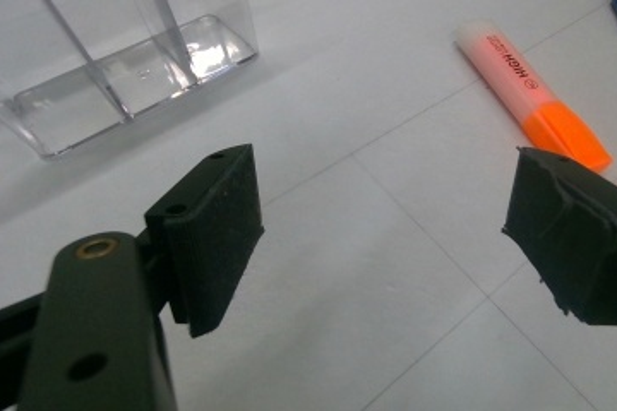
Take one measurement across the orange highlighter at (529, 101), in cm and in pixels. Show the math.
Actual size ≈ 2.4 cm
Edge pixels: (513, 117), (547, 86)
Size in the image = √((547 − 513)² + (117 − 86)²) = 46 px
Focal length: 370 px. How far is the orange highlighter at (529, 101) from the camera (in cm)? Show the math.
Distance from the camera = focal length × actual size ÷ size in the image = 370 × 2.4 ÷ 46 = 19.3 cm
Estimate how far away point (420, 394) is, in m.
0.132
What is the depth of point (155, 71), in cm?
21.6
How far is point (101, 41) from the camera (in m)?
0.228
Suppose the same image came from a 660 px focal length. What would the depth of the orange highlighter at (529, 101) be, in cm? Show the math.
Distance from the camera = focal length × actual size ÷ size in the image = 660 × 2.4 ÷ 46 = 34.4 cm
